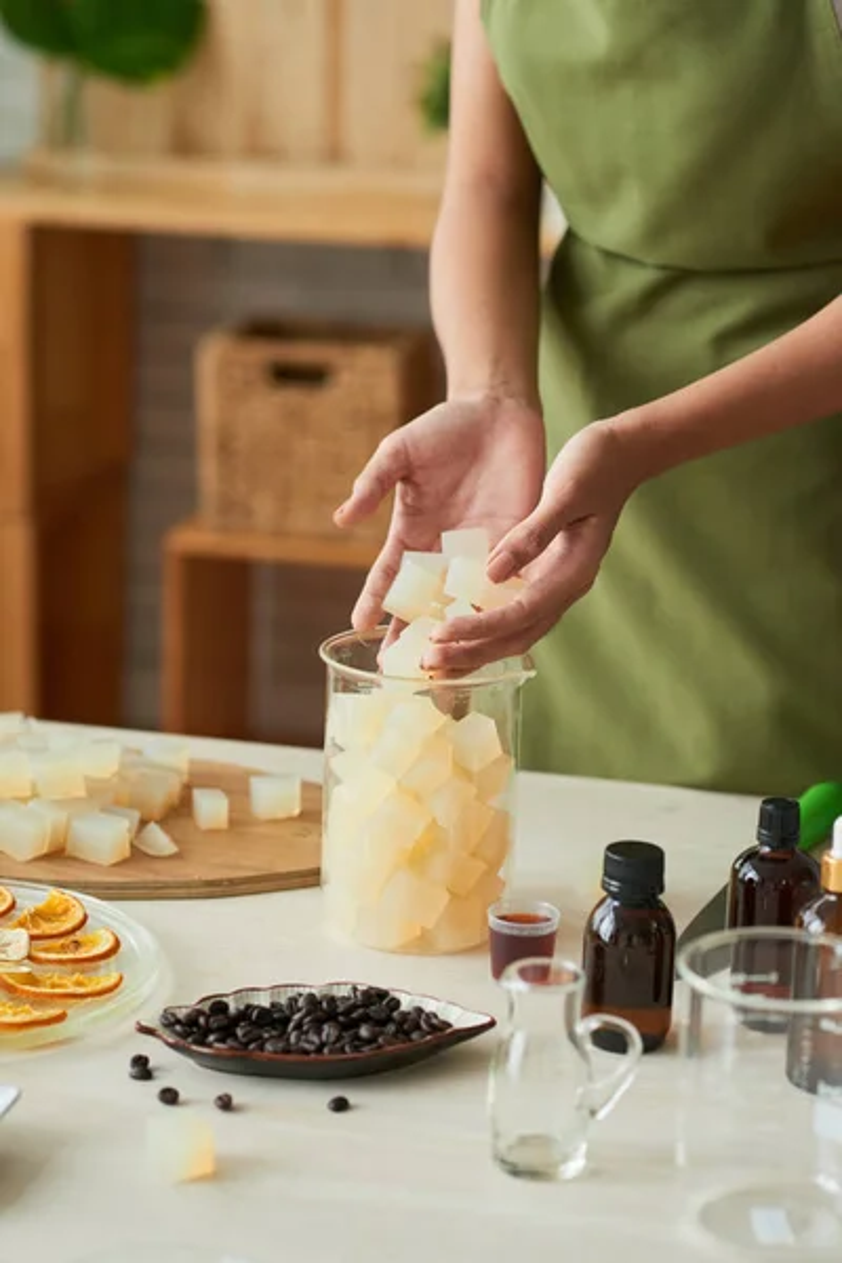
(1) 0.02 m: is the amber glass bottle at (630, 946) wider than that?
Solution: Yes
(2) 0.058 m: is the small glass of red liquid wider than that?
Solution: No
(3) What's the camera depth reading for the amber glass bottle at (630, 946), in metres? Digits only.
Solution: 1.55
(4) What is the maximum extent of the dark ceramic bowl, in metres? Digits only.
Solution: 0.17
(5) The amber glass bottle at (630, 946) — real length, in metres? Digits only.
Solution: 0.10
